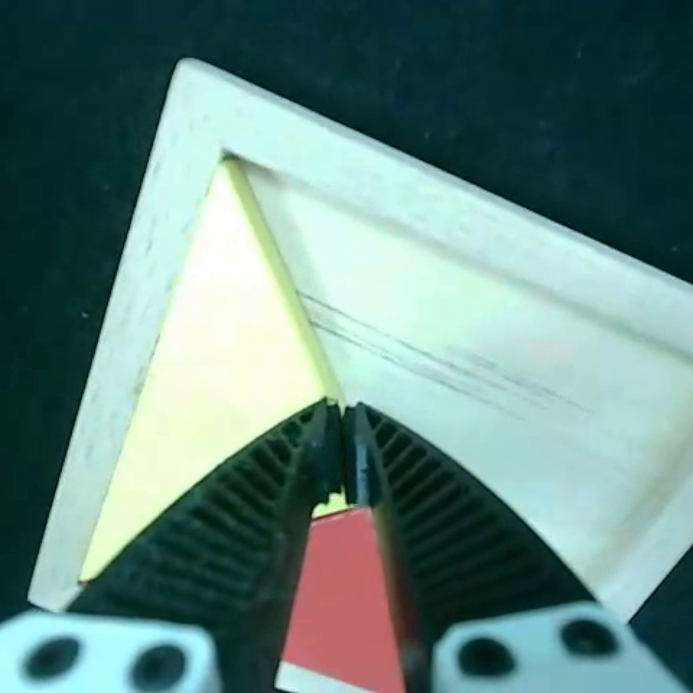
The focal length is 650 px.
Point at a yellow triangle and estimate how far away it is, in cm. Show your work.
Pixel: (238, 361)
Endpoints: (148, 367), (291, 415)
Apparent size = sqrt((291 - 148)^2 + (415 - 367)^2) = 151 px
Actual size ≈ 2.8 cm
Distance from the camera = focal length * actual size / apparent size = 650 * 2.8 / 151 = 12.1 cm
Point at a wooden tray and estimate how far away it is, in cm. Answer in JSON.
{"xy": [611, 396], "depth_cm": 12.2}
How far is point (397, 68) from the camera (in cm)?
10.0
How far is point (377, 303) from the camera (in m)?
0.11
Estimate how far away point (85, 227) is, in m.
0.11
